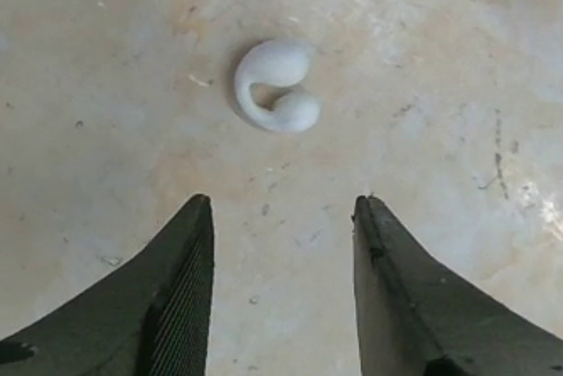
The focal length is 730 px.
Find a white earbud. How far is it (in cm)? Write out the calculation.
Location: (275, 63)
Endpoints: (268, 40), (281, 130)
Apparent span = √((281 − 268)² + (130 − 40)²) = 91 px
Real span ≈ 2.7 cm
Distance = focal length × real span / apparent span = 730 × 2.7 / 91 = 21.7 cm
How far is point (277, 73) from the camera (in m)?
0.21
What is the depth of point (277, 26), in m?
0.21
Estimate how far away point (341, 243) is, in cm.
23.3
